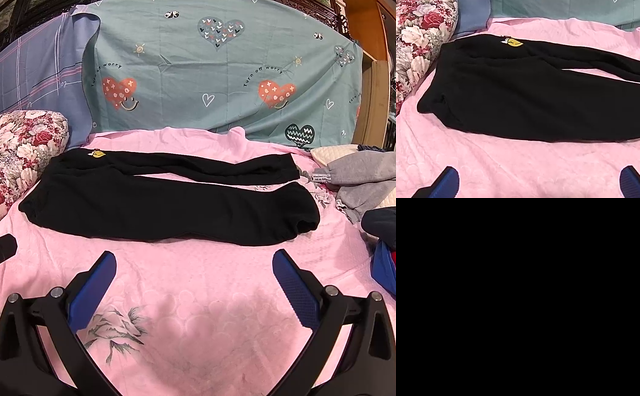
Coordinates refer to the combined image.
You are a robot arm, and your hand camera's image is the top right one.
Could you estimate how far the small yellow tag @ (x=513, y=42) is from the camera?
48cm

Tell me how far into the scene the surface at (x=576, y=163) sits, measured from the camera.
26cm

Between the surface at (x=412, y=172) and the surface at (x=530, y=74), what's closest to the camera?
the surface at (x=412, y=172)

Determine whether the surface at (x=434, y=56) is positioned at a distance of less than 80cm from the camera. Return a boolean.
true

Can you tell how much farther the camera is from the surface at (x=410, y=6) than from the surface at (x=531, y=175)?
20cm

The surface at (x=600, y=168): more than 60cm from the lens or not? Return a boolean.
false

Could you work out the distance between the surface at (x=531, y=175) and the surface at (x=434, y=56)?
40cm

